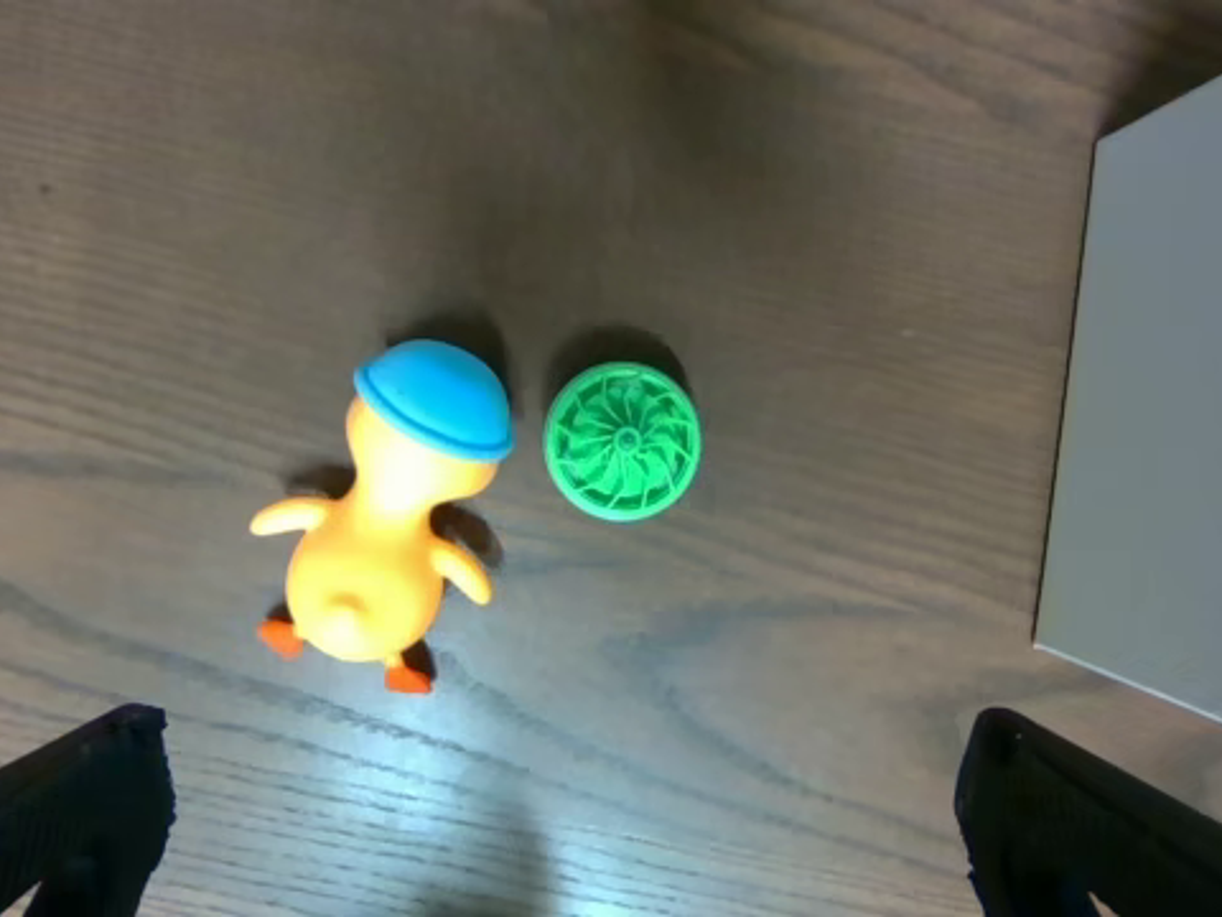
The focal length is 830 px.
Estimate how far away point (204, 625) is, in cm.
29.2
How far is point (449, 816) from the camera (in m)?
0.296
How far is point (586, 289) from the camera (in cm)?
29.4
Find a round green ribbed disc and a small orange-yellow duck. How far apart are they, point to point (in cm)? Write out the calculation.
Round green ribbed disc: at (625, 421), depth ≈ 26.9 cm
Small orange-yellow duck: at (375, 564), depth ≈ 25.3 cm
Offset in the image plane ≈ 8.9 cm
Depth offset = 26.9 − 25.3 = 1.6 cm
Straight-line distance = √(offset in the image plane² + depth offset²) = √(8.9² + 1.6²) = 9.0 cm
